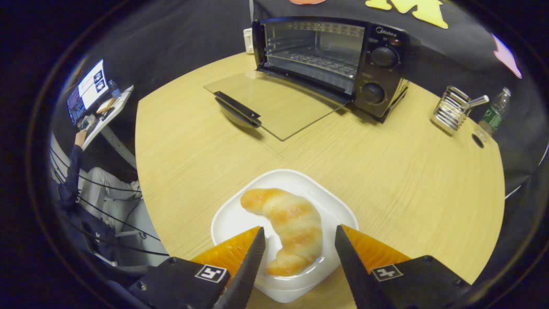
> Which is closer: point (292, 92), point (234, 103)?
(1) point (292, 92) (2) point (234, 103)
(2)
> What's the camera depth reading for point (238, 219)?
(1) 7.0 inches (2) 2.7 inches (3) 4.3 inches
(1)
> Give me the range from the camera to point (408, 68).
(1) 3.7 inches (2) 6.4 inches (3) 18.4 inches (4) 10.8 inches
(2)
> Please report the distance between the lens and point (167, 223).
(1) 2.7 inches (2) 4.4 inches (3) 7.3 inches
(3)
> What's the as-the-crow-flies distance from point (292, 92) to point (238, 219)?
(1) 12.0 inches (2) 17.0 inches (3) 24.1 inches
(1)
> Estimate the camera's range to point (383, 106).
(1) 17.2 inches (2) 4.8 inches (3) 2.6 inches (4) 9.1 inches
(4)
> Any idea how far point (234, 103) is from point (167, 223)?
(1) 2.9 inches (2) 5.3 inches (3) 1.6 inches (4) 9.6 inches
(4)
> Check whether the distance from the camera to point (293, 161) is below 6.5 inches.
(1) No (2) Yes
(1)
